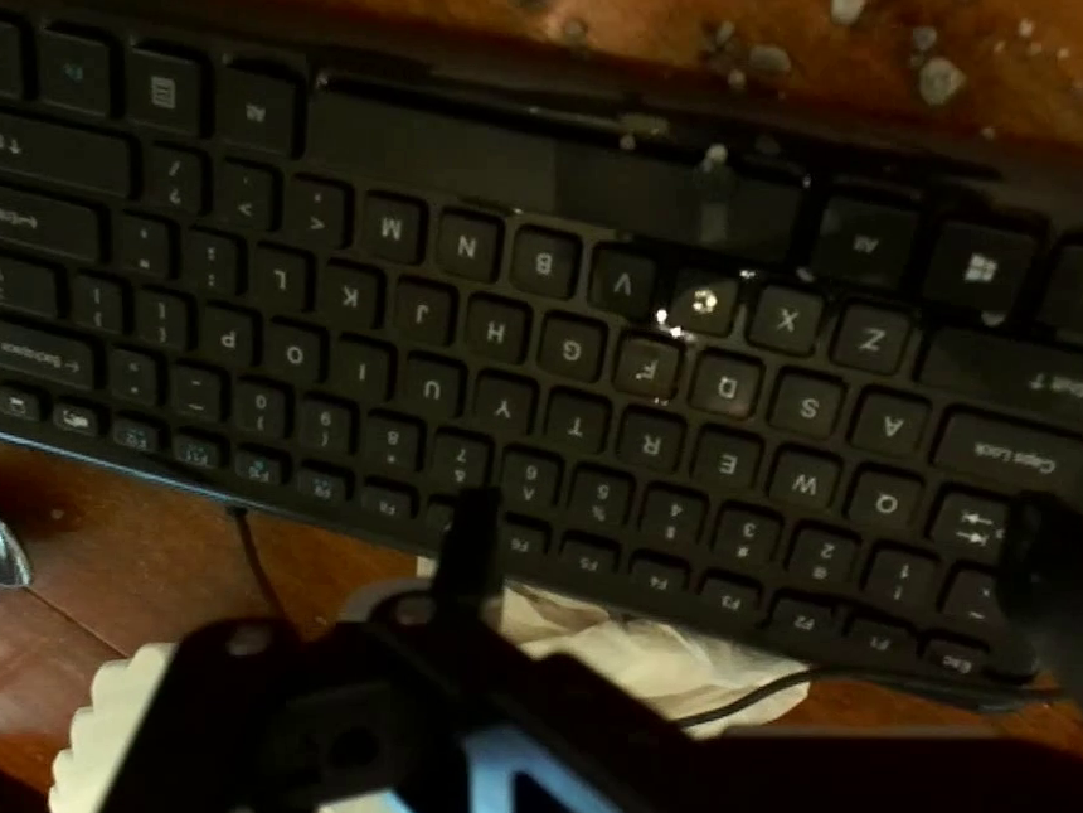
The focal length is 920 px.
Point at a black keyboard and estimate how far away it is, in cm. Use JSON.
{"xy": [319, 265], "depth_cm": 23.0}
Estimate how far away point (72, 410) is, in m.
0.26
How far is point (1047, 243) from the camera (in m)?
0.19
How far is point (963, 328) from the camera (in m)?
0.20
